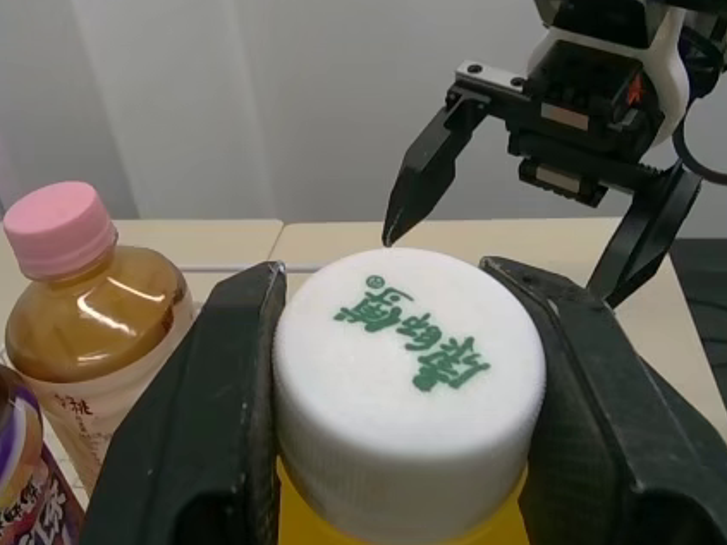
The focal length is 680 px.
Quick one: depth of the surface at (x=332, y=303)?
~83mm
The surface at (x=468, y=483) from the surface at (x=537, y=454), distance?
~11mm
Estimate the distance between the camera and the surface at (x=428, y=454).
~69mm
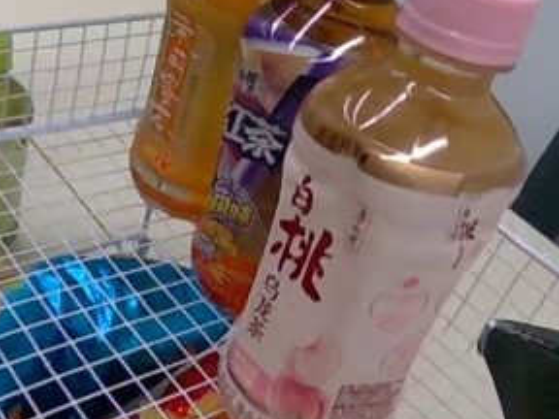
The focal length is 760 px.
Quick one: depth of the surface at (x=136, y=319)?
~374mm
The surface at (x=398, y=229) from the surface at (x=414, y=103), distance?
~34mm
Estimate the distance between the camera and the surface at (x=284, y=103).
~270mm
